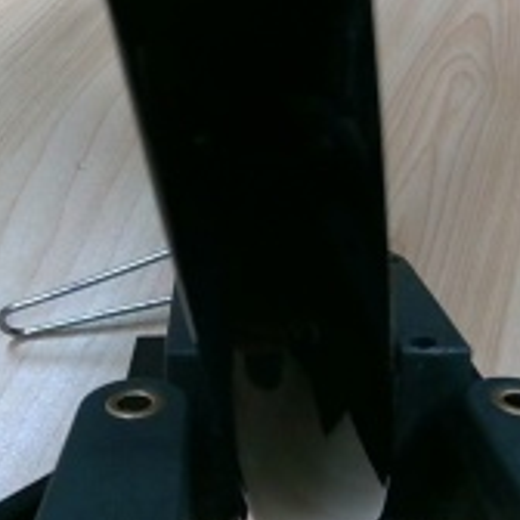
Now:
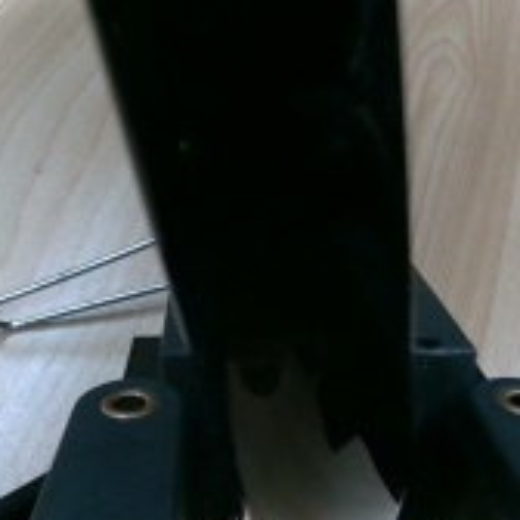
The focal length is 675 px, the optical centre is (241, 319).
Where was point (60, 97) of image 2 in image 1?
[100, 100]
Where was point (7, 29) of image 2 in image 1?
[50, 36]
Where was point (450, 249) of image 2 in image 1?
[470, 248]
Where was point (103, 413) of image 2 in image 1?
on the gripper
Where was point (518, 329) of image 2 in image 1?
out of view
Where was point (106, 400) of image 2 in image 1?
on the gripper
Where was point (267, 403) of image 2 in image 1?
on the gripper
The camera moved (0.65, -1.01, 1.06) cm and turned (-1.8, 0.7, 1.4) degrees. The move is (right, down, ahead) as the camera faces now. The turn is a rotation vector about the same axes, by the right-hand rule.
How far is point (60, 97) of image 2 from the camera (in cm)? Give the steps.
Same point in image 1: (100, 100)
Lens distortion: small
Corrected for the turn = (100, 100) rotated by (1.8, -0.7, -1.4) degrees = (84, 79)
Disparity in x = 84 - 60 = 24 px
Pixels from centre = 84 - 241 = -157 px
Depth = (focal length * move right - pixels from centre * move ahead) / disparity = (675 * 0.65 - (-157) * 1.06) / 24 = (438.75 - (-166.42)) / 24 = 605.17 / 24 = 25.2 cm
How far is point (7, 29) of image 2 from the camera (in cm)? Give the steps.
Same point in image 1: (50, 36)
Lens distortion: small
Corrected for the turn = (50, 36) rotated by (1.8, -0.7, -1.4) degrees = (31, 15)
Disparity in x = 31 - 7 = 24 px
Pixels from centre = 31 - 241 = -210 px
Depth = (focal length * move right - pixels from centre * move ahead) / disparity = (675 * 0.65 - (-210) * 1.06) / 24 = (438.75 - (-222.6)) / 24 = 661.35 / 24 = 27.6 cm
